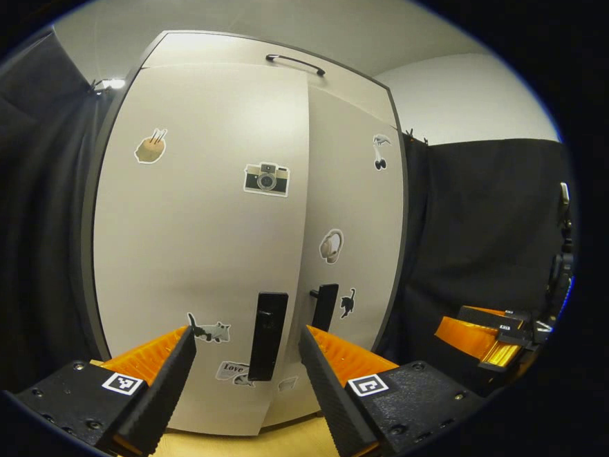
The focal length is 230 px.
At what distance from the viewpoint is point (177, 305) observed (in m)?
0.152

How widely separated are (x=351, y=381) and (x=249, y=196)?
0.158 metres

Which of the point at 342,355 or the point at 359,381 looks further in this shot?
the point at 342,355

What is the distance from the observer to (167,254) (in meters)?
0.149

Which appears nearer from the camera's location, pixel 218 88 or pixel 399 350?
pixel 218 88

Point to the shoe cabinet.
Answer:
[222,209]

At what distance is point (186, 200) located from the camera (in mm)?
154

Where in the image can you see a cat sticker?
(348, 303)

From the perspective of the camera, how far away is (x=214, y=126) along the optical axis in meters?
0.158

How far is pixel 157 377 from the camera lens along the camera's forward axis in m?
0.060

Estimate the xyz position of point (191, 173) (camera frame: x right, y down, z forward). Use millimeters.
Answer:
(-88, -52, 154)

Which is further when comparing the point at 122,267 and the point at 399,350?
the point at 399,350

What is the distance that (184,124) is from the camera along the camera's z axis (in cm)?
14.9

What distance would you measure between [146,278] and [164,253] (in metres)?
0.030

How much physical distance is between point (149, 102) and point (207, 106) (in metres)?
0.059

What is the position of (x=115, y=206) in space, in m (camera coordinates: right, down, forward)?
(-0.152, -0.022, 0.130)

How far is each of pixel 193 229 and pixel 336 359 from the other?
0.477 ft

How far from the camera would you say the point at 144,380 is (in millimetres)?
51

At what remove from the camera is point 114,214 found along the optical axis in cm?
13.0
